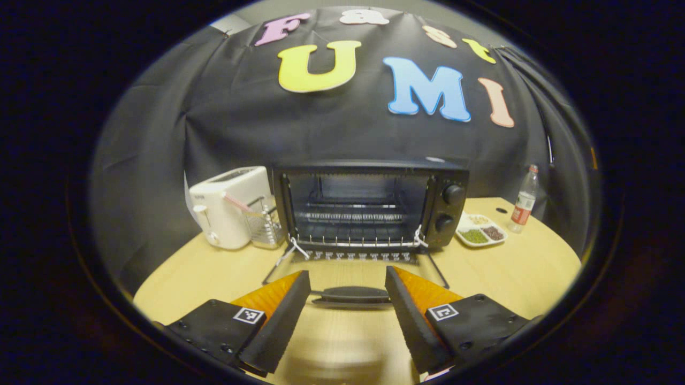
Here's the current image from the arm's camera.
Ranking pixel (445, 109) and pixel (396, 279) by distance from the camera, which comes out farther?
Pixel (445, 109).
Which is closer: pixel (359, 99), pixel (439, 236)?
Pixel (439, 236).
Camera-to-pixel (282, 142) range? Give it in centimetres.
57.5 centimetres.
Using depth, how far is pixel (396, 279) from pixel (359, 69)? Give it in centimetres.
71.3 centimetres.
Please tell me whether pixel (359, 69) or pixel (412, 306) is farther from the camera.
Pixel (359, 69).
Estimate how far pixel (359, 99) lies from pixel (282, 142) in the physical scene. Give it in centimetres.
33.0 centimetres.
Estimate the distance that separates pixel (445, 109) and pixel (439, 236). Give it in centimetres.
56.0 centimetres.
